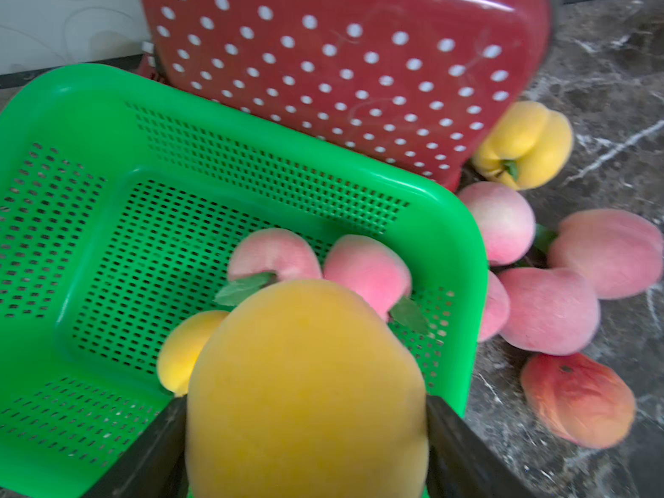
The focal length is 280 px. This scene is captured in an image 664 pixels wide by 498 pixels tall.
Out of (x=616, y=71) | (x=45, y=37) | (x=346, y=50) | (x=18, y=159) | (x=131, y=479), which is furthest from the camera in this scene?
(x=616, y=71)

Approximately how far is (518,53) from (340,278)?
16.5 cm

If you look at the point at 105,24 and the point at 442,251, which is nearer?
the point at 442,251

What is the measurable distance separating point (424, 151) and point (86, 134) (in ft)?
0.92

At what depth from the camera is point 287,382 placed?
73 mm

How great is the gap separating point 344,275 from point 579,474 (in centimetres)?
31.7

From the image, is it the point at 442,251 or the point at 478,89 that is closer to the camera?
the point at 478,89

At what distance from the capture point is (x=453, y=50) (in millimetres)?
155

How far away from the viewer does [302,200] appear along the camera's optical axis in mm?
275

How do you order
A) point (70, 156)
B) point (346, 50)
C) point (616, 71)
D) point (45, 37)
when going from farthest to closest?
point (616, 71), point (45, 37), point (70, 156), point (346, 50)

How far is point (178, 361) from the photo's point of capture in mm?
194

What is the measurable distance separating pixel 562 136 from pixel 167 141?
36.4 centimetres

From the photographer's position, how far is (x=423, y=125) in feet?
0.67

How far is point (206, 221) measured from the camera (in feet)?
0.94

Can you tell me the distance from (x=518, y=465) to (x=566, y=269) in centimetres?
18.8

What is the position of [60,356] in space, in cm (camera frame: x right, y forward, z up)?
(-25.3, 24.1, -9.4)

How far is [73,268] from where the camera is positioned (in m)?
0.25

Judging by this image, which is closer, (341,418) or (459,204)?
(341,418)

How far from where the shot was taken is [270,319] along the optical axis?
0.08 metres

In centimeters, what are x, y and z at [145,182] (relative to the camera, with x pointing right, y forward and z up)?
(-19.7, 28.1, 6.5)

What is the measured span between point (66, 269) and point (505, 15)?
369 millimetres

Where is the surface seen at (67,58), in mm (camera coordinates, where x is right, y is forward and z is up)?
(-311, 306, 210)

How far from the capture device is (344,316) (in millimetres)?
87
